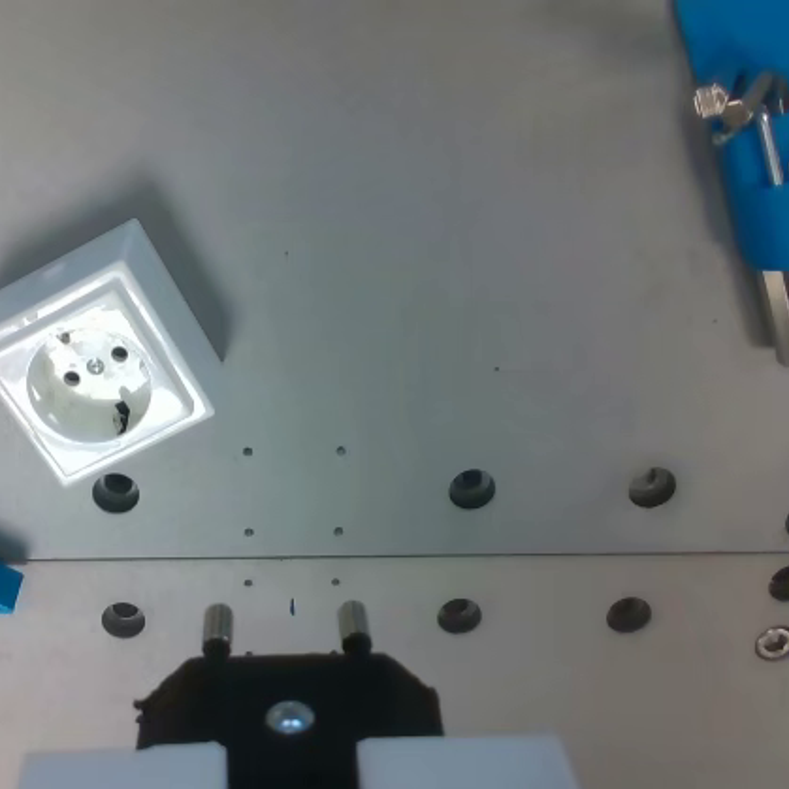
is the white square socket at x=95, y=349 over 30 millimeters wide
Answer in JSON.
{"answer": true}
